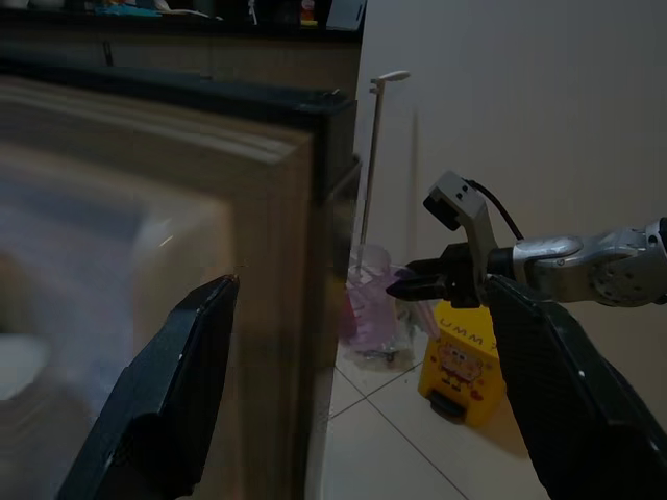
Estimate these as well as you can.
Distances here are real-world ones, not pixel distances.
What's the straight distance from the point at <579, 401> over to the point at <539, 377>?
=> around 1.1 cm
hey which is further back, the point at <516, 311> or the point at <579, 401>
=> the point at <516, 311>
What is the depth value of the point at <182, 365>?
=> around 7.3 cm
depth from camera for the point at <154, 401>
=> around 6.6 cm
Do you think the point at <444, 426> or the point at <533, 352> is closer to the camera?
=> the point at <533, 352>
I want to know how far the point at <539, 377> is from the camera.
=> around 8.0 cm
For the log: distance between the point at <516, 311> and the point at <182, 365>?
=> around 7.0 cm
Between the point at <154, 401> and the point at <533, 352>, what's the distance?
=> around 7.1 cm
